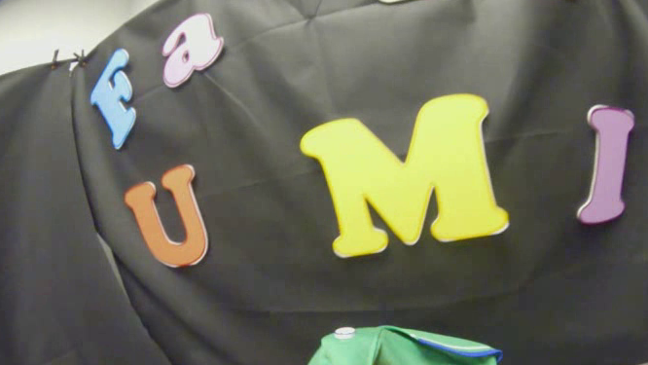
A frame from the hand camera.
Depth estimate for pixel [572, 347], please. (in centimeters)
Close to 54.7 cm.

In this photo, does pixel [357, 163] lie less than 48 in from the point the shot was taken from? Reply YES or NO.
YES

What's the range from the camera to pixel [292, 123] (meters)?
About 0.655 m.

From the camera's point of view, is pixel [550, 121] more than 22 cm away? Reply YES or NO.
YES

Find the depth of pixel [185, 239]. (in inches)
Looks like 31.8 in.

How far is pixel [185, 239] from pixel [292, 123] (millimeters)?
I get 465 mm.

